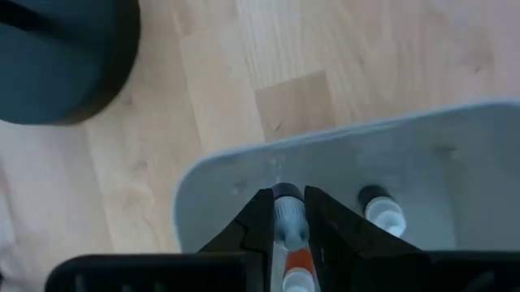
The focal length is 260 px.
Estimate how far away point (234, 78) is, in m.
0.18
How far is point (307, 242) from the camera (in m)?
0.09
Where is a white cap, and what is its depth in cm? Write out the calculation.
Location: (383, 211)
Edges: (369, 203), (405, 225)
Size in the image = sqrt((405 - 369)^2 + (225 - 203)^2) = 42 px
Physical size: about 2.1 cm
Depth = focal length * physical size / size in the image = 260 * 2.1 / 42 = 13.0 cm
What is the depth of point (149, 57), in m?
0.19
